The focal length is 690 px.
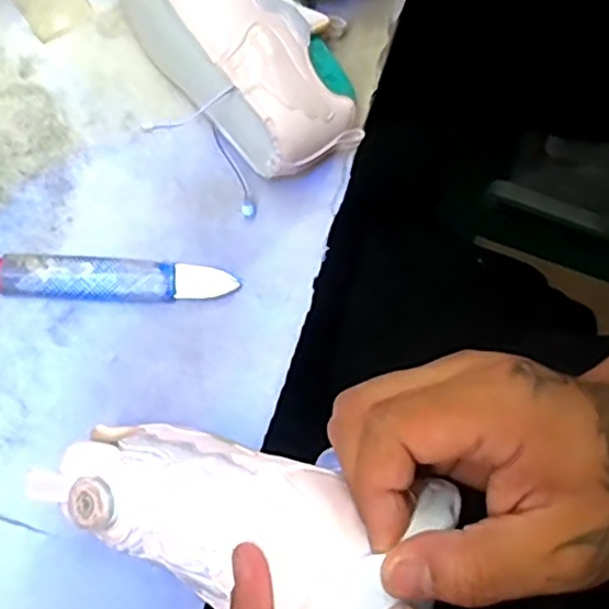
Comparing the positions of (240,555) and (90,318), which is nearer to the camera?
(240,555)

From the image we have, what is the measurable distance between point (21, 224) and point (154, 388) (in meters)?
0.15

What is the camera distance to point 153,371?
0.45 metres

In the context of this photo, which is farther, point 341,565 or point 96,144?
point 96,144

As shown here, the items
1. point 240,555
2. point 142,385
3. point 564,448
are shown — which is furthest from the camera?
point 142,385

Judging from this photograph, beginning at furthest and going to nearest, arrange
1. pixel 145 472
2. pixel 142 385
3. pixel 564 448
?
pixel 142 385 → pixel 145 472 → pixel 564 448

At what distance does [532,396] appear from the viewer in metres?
0.25

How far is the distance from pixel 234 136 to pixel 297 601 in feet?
0.98

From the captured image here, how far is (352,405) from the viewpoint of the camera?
0.886 feet

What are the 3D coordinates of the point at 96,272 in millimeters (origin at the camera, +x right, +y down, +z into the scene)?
(-137, -21, 443)

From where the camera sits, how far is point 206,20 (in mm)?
417

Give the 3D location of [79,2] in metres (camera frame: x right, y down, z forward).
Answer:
(-0.163, -0.218, 0.480)

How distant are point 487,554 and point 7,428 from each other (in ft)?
1.03

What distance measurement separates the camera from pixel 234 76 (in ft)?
1.37

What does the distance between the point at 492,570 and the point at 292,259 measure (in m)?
0.27

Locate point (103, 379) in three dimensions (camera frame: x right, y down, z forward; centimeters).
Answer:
(-13.1, 4.8, 44.3)

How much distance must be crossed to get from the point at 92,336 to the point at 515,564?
299 mm

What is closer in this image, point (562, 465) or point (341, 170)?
point (562, 465)

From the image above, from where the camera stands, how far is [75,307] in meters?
0.45

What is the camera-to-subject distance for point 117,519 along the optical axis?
0.31 metres

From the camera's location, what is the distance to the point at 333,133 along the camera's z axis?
0.43 metres

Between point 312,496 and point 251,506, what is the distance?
0.103 ft

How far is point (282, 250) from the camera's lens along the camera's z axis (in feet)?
1.54
